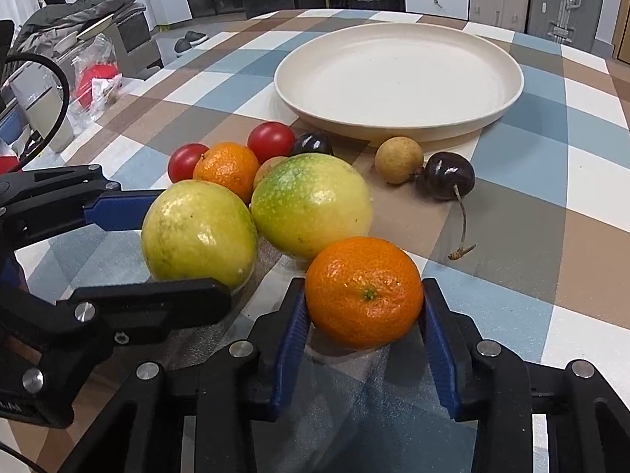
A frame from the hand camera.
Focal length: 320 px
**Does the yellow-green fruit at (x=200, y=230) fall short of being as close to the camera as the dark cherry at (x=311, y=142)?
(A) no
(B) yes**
A

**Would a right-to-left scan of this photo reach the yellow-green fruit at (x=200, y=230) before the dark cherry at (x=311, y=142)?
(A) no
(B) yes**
A

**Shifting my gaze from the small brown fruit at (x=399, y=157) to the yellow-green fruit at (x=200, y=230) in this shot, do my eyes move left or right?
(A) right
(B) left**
B

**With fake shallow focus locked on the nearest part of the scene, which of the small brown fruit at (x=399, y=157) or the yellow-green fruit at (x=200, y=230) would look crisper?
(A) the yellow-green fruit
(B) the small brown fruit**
A

